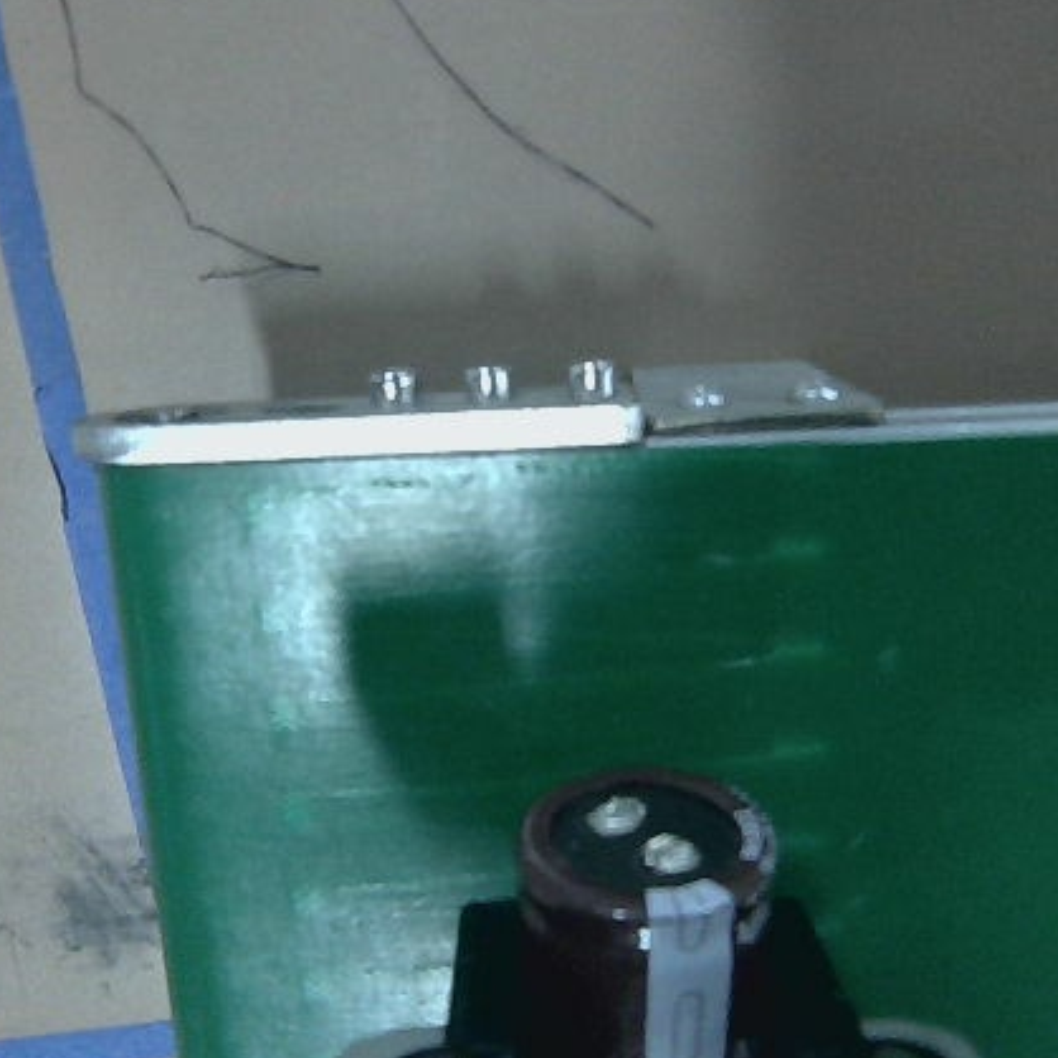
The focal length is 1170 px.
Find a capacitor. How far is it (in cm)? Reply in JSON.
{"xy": [646, 864], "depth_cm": 14.0}
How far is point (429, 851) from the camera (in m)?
0.183
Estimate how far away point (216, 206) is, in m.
0.230
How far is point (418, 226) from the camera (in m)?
0.229
